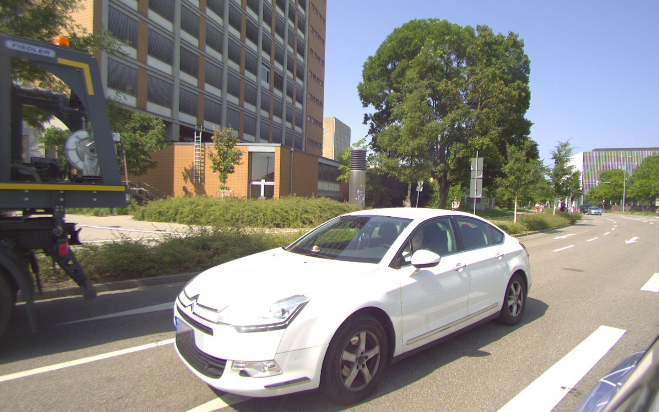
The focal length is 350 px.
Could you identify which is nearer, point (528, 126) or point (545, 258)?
point (545, 258)

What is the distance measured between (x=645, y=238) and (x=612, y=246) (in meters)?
5.39

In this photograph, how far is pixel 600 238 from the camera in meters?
16.8

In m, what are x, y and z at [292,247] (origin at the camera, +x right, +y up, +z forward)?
(-0.45, -0.47, 4.19)

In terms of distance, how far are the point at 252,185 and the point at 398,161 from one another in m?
15.8

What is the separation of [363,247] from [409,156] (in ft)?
28.2

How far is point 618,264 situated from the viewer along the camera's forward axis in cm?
936

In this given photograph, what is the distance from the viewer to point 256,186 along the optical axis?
26.9 m

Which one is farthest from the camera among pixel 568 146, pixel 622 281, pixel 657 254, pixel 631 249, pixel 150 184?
pixel 568 146

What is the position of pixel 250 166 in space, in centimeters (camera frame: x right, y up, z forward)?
(-581, 277, 2583)

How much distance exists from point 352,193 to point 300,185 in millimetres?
8584

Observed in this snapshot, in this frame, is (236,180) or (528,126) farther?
(528,126)

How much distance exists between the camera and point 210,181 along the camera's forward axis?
86.1 feet

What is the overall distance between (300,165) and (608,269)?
71.1 feet

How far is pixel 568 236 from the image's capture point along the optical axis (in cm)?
1773

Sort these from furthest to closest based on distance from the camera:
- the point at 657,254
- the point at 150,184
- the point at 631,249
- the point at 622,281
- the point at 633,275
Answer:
the point at 150,184 → the point at 631,249 → the point at 657,254 → the point at 633,275 → the point at 622,281

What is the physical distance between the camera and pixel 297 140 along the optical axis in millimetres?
55267

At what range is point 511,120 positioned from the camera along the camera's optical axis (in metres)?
30.1

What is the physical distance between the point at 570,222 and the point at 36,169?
34.0 m

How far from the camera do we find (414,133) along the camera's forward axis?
508 inches

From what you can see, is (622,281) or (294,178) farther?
(294,178)

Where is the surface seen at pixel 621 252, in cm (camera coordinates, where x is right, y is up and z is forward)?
(968, -149, 1176)

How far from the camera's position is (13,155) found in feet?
16.3
